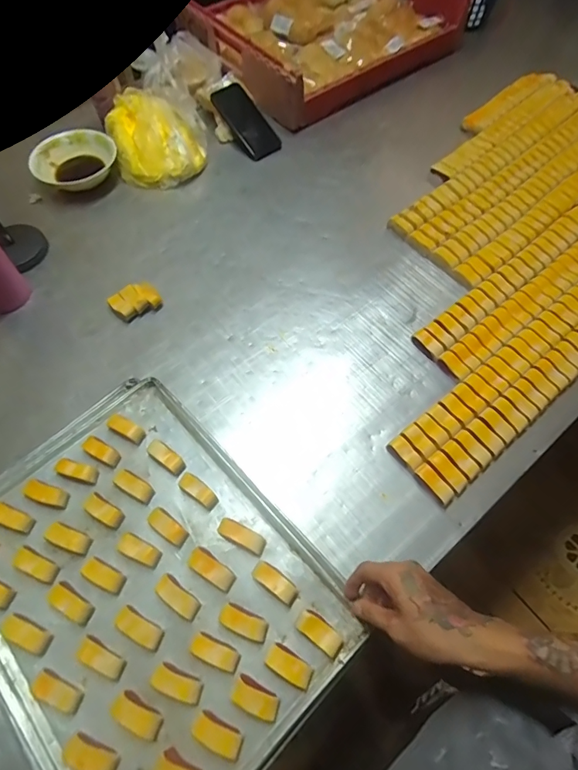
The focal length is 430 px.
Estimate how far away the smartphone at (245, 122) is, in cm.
94.4
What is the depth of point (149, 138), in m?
0.857
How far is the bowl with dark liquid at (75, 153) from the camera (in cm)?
89.7
